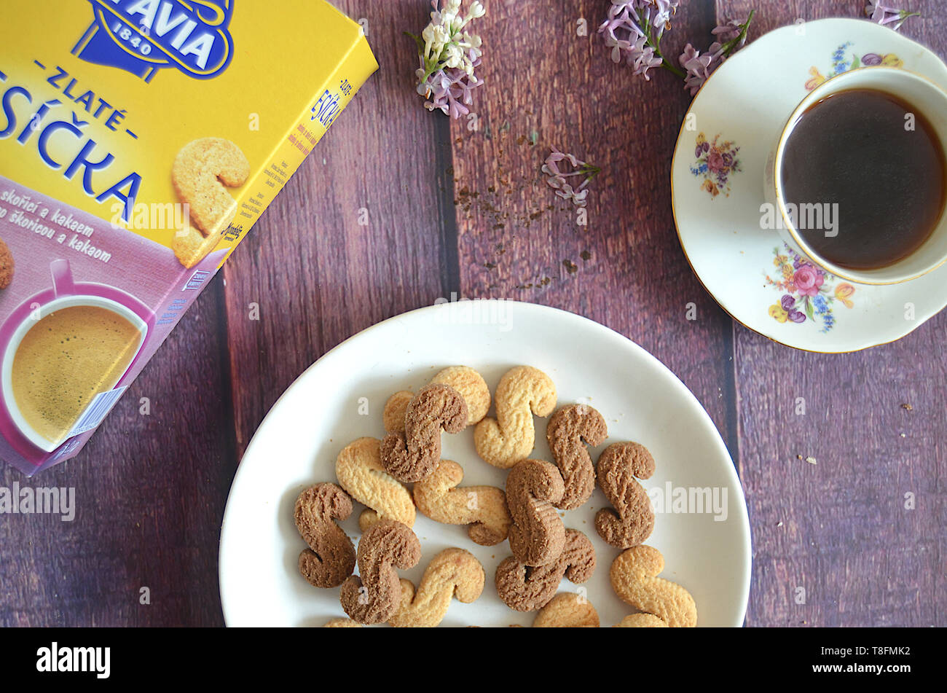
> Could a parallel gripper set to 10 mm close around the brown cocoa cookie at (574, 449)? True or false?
False
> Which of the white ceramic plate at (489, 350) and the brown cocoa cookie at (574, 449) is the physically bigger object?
white ceramic plate
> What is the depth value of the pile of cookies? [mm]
308
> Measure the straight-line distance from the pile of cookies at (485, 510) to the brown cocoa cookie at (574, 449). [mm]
44
